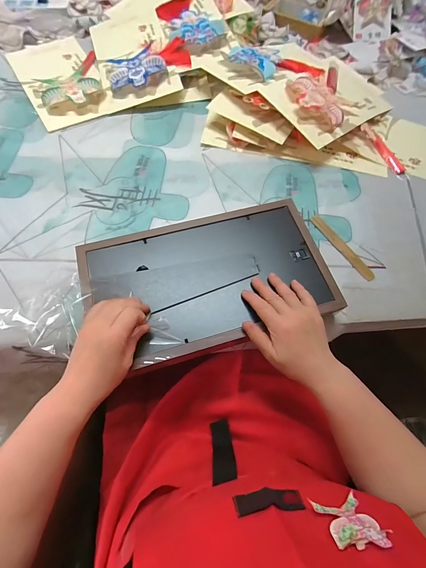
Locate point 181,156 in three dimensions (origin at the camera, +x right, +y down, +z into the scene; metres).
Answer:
(-0.064, -0.257, 0.568)

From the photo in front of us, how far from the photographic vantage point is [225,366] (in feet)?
1.565

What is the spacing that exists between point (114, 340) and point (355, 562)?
10.64 inches

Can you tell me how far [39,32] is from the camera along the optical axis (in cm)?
74.4

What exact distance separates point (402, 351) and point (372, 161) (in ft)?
1.625

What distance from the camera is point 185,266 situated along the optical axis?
1.369 feet

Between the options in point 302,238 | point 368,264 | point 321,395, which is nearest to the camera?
point 321,395

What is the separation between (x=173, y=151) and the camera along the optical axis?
1.883 ft

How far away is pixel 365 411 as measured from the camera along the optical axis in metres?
0.323

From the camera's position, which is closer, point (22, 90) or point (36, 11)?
point (22, 90)

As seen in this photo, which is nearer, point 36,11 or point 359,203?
point 359,203

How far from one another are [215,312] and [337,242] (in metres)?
0.258

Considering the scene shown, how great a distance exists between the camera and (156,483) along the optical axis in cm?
38.5

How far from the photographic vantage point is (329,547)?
210 mm

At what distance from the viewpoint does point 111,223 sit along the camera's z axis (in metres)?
0.493

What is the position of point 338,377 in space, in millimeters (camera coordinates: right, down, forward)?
(145, 108, 327)

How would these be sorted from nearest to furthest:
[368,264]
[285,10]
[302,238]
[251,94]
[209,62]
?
[302,238] < [368,264] < [251,94] < [209,62] < [285,10]

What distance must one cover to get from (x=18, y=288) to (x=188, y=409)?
1.081 ft

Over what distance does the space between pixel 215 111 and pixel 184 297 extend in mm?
438

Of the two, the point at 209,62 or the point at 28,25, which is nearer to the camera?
the point at 209,62

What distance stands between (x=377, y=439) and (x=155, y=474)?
303mm

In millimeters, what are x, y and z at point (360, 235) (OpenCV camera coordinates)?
(260, -86, 496)

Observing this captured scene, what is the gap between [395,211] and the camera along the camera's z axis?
530 millimetres
